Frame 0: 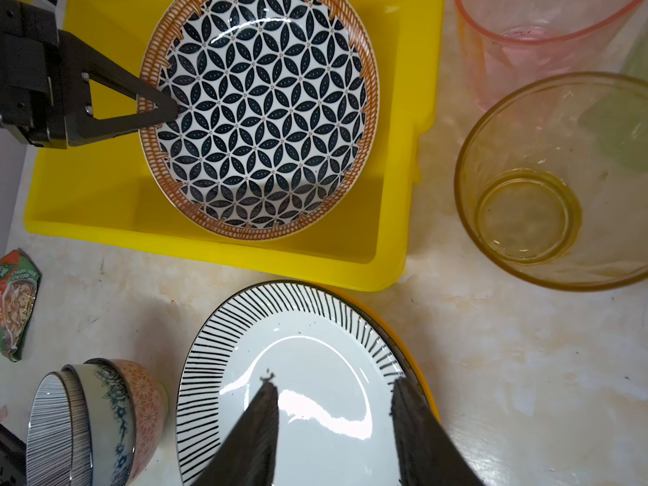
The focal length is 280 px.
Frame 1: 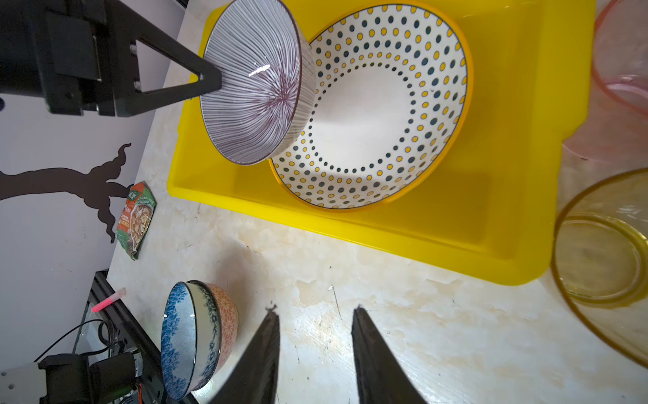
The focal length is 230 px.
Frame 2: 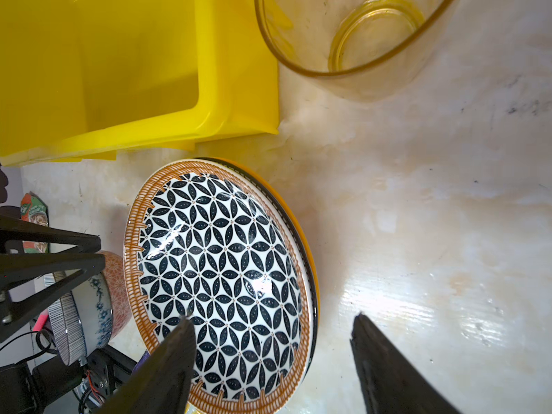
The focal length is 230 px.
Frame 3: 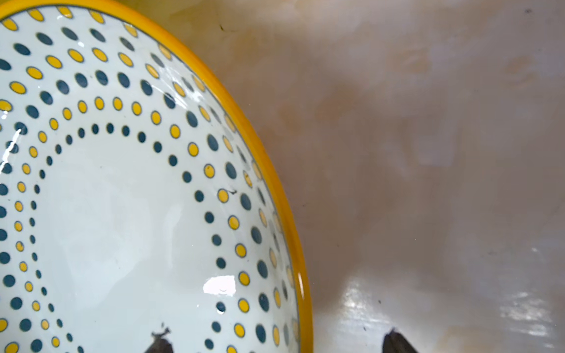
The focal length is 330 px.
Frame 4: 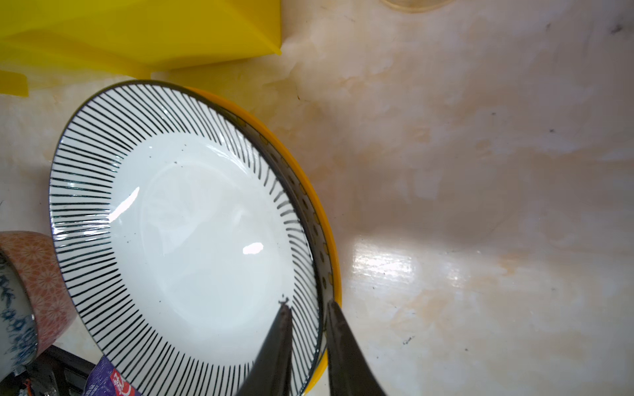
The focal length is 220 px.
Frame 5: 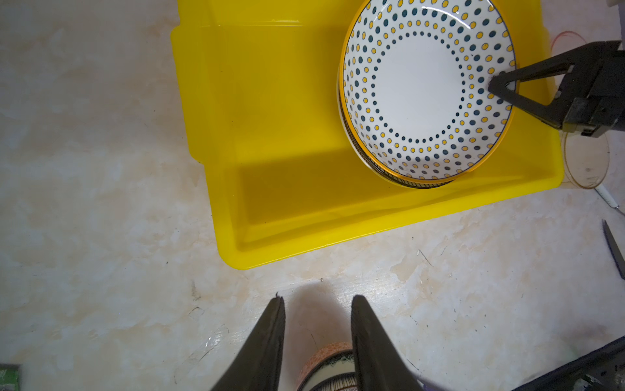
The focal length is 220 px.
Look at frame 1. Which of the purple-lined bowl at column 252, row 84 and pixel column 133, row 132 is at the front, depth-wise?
the purple-lined bowl at column 252, row 84
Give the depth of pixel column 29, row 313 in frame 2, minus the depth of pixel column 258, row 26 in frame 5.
-7.0 centimetres
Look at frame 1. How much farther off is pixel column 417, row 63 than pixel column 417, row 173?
4.2 centimetres
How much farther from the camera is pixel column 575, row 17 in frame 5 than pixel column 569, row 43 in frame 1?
28.6 centimetres
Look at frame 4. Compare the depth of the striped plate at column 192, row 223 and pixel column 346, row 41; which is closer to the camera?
pixel column 346, row 41
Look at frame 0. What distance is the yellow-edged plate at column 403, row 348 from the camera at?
18.3 centimetres
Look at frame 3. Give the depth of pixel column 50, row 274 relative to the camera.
17.6 centimetres
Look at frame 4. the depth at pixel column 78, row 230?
16.1 centimetres
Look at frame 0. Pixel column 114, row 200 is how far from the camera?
34.8 centimetres
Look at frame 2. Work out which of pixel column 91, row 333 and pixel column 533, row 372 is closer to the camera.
pixel column 533, row 372
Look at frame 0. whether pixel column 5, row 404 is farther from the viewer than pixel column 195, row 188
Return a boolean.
true
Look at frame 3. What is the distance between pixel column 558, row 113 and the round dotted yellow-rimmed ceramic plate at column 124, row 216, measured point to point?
16.7 centimetres
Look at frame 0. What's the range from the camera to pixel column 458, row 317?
20.1 centimetres
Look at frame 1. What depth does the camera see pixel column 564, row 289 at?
16.9 centimetres
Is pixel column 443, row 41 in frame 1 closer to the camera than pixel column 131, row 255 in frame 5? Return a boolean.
true
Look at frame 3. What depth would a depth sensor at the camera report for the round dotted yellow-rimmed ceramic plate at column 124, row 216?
15.3 centimetres
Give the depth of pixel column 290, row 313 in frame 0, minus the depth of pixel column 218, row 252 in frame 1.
-13.9 centimetres
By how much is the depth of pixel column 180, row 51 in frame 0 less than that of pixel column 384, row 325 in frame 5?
4.6 centimetres
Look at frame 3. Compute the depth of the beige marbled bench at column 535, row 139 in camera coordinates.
10.1 centimetres
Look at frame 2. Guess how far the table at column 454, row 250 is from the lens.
15.6 centimetres
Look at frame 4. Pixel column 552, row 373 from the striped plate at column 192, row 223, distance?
22.5 centimetres
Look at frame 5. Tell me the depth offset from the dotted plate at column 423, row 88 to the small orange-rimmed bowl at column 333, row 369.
-6.0 centimetres
